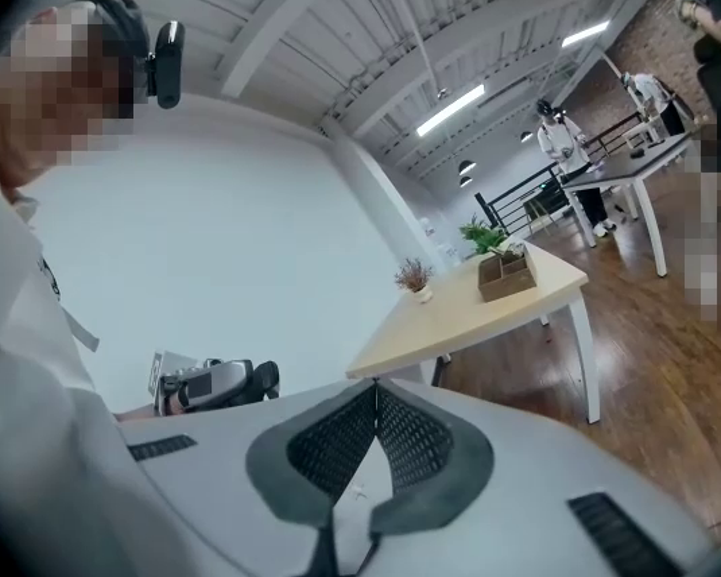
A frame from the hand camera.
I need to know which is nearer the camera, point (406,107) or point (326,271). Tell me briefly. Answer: The nearer one is point (326,271).
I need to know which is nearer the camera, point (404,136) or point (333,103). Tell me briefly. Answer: The nearer one is point (333,103).
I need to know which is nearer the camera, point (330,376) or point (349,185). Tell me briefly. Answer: The nearer one is point (330,376).
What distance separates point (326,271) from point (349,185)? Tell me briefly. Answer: Around 133 centimetres, point to point.
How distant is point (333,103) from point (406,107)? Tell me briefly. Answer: It comes to 136 centimetres.
